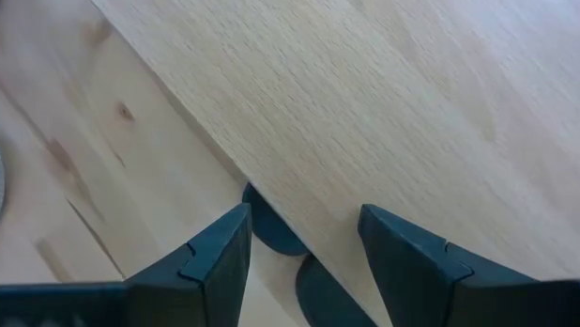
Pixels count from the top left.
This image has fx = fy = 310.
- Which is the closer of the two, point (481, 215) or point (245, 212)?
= point (245, 212)
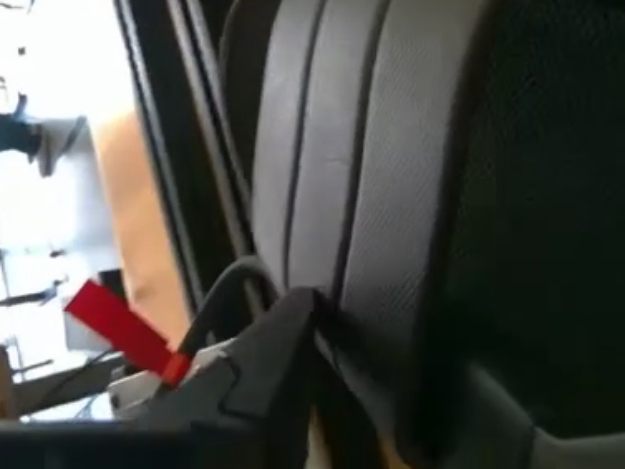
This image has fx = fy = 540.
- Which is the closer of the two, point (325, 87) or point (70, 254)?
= point (325, 87)
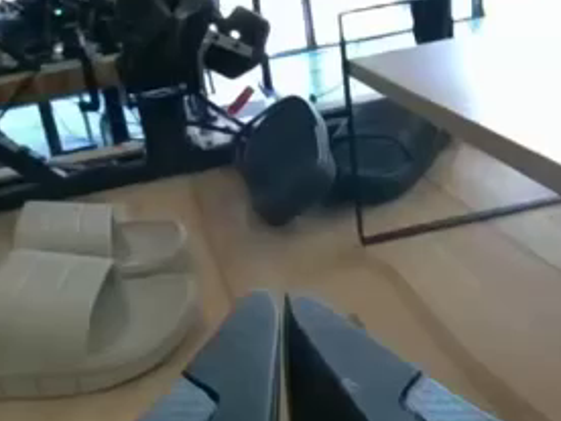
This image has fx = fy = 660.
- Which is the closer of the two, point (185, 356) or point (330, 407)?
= point (330, 407)
